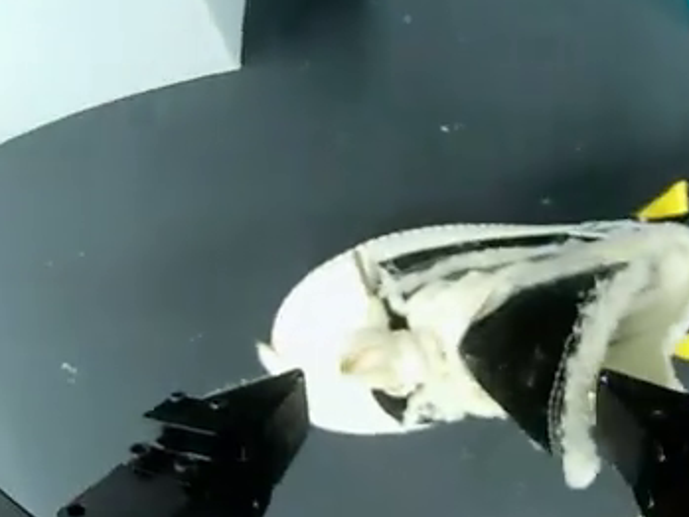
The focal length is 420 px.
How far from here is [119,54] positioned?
7.28 inches

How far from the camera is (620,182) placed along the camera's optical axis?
9.07 inches

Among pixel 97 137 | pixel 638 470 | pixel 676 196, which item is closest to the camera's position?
pixel 638 470

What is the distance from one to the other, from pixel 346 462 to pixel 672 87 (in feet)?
1.176

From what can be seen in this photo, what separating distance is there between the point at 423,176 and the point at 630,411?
0.179 metres

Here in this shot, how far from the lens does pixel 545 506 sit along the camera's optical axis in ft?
0.759

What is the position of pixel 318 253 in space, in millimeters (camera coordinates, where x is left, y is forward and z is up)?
(14, 229, 3)

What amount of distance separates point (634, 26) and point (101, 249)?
16.11 inches

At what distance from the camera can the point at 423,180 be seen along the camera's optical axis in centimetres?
23.0

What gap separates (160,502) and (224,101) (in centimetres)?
21.8

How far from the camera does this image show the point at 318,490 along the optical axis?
0.752ft

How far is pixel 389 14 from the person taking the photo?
229 mm

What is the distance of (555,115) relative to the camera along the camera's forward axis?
230 mm

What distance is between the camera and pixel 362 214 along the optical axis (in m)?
0.229

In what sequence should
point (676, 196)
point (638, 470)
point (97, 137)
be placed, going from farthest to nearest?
1. point (97, 137)
2. point (676, 196)
3. point (638, 470)

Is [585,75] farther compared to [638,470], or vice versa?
[585,75]

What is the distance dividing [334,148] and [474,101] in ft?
0.292

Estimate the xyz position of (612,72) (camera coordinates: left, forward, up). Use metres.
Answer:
(-0.184, 0.229, 0.134)

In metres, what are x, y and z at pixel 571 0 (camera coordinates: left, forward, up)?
(-0.155, 0.229, 0.190)

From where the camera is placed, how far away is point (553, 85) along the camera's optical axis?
23.0 cm

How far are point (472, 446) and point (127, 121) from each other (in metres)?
0.291

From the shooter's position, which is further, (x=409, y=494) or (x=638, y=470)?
(x=409, y=494)
